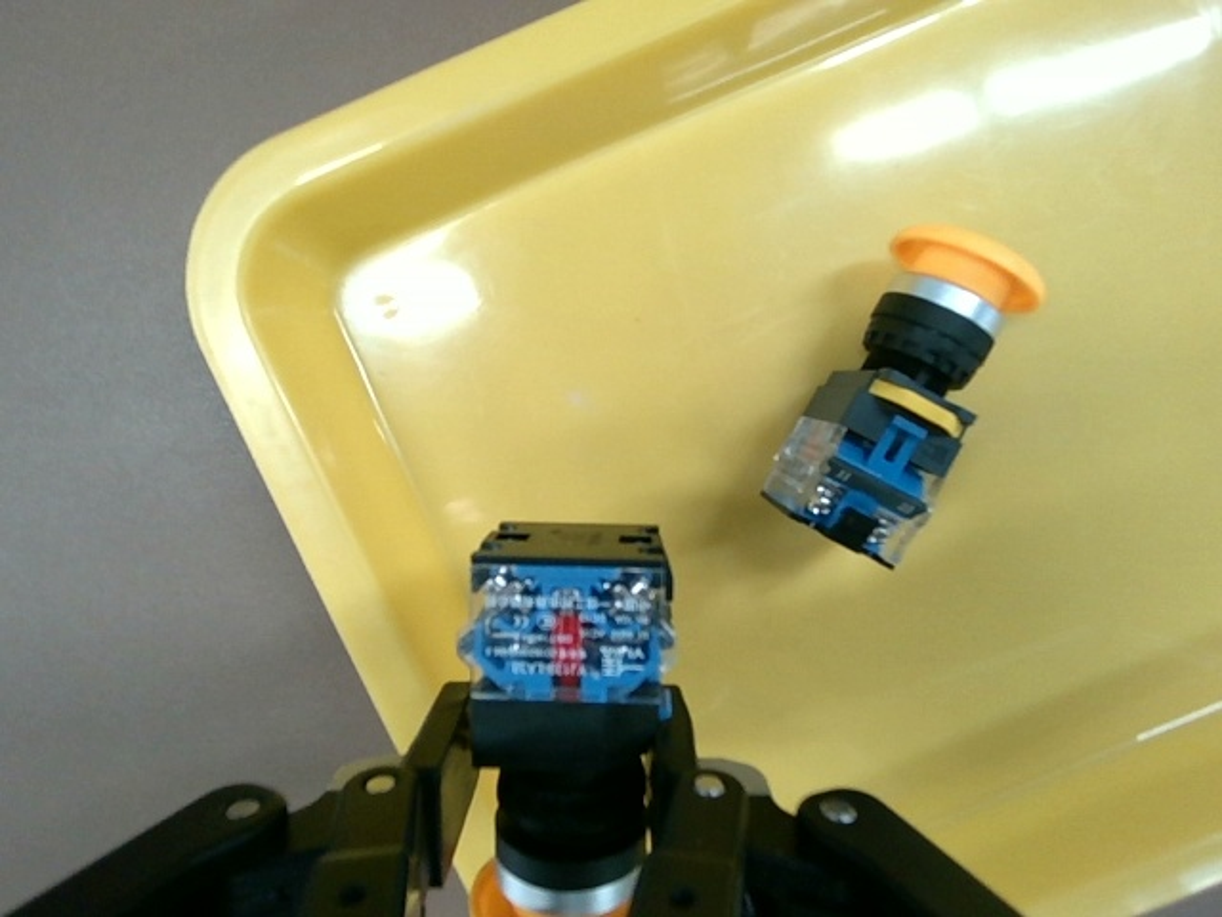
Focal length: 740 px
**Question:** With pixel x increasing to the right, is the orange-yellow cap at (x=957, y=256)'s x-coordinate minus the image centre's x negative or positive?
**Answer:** Positive.

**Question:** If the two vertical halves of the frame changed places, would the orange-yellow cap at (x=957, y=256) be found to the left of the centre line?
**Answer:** Yes.

